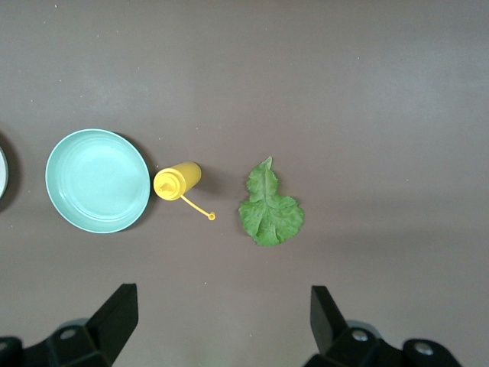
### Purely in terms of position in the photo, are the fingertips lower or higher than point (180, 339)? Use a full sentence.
The fingertips are higher in the photo.

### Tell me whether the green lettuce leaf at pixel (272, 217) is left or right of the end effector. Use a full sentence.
Compared with the jaws, the green lettuce leaf at pixel (272, 217) is off to the right.

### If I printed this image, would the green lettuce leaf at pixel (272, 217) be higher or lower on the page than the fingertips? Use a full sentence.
In the image, the green lettuce leaf at pixel (272, 217) appears higher than the fingertips.

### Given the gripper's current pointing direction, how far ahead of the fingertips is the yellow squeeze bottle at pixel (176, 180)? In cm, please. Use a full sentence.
Counting only the direction the gripper points, the yellow squeeze bottle at pixel (176, 180) is ahead of the jaw tips by 26cm.

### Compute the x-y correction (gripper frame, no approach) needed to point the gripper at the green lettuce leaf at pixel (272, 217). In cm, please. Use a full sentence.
To center the green lettuce leaf at pixel (272, 217) on the tool axis, the gripper moves 6cm to the right and 5cm down.

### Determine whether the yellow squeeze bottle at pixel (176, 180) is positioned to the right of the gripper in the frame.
no

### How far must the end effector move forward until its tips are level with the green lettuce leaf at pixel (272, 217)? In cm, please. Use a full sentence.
Depth-wise, along the approach, the green lettuce leaf at pixel (272, 217) lies in front of the fingers by 40cm.

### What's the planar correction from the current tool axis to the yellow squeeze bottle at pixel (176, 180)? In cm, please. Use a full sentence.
The alignment correction needed for the yellow squeeze bottle at pixel (176, 180) in gripper coordinates is 9cm to the left and 4cm up.

